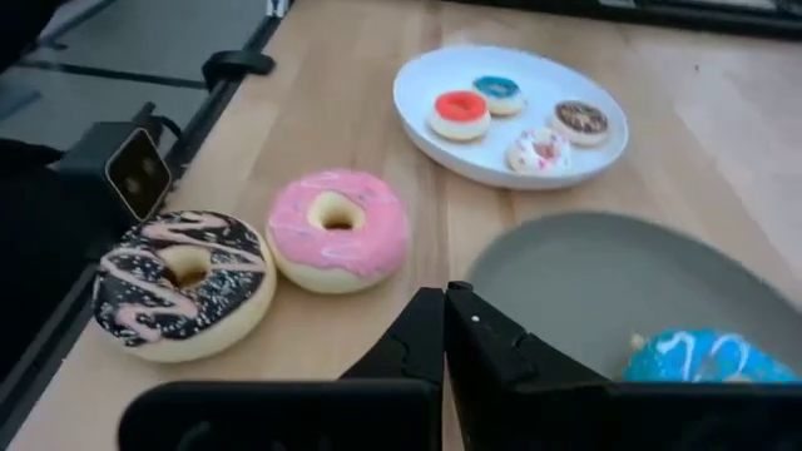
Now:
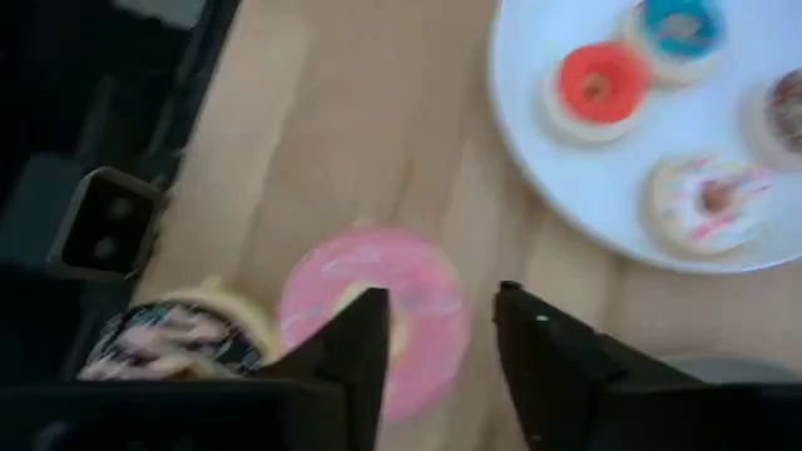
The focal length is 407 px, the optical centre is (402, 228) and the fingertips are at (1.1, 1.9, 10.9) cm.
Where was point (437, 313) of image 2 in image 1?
[383, 202]
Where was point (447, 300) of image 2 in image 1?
[389, 196]
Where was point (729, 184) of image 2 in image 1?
[548, 145]
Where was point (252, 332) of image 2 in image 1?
[247, 225]
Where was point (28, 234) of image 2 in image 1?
[92, 155]
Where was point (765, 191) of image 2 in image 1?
[565, 144]
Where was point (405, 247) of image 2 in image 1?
[355, 172]
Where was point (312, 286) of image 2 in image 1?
[295, 193]
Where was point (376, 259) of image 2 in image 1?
[336, 178]
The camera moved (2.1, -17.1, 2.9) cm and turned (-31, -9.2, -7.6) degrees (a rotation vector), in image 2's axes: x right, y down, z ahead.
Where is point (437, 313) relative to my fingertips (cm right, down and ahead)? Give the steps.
Same point in image 1: (383, 202)
Lens distortion: small
Without the rotation = (383, 202) rotated by (31, 9.2, 7.6) degrees = (475, -52)
Shift in y = -52 - 313 = -365 px
Pixels from centre = -52 - 228 = -280 px
Depth = (focal length · move down - pixels from centre · move ahead) / shift = (407 · (-17.1) - (-280) · 2.9) / (-365) = (-6959.7 - (-812)) / (-365) = -6147.7 / (-365) = 16.8 cm
Right of the camera = (x - centre x) · depth / focal length = (437 - 402) · 16.8 / 407 = 1.4 cm
Down from the camera = (y - centre y) · depth / focal length = (313 - 228) · 16.8 / 407 = 3.5 cm
Offset = (right, down, depth) - fingertips = (1.4, 3.5, 16.8) - (1.1, 1.9, 10.9) = (0.3, 1.6, 5.9) cm
Between the fingers? no
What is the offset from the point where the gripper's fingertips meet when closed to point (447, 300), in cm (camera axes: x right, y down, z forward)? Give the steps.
Same point in image 1: (389, 196)
Lens distortion: small
Without the rotation = (389, 196) rotated by (31, 9.2, 7.6) degrees = (484, -61)
Shift in y = -61 - 300 = -361 px
Pixels from centre = -61 - 228 = -289 px
Depth = (focal length · move down - pixels from centre · move ahead) / shift = (407 · (-17.1) - (-289) · 2.9) / (-361) = (-6959.7 - (-838.1)) / (-361) = -6121.6 / (-361) = 17.0 cm
Right of the camera = (x - centre x) · depth / focal length = (447 - 402) · 17.0 / 407 = 1.9 cm
Down from the camera = (y - centre y) · depth / focal length = (300 - 228) · 17.0 / 407 = 3.0 cm
Offset = (right, down, depth) - fingertips = (1.9, 3.0, 17.0) - (1.1, 1.9, 10.9) = (0.8, 1.1, 6.1) cm
Between the fingers? no
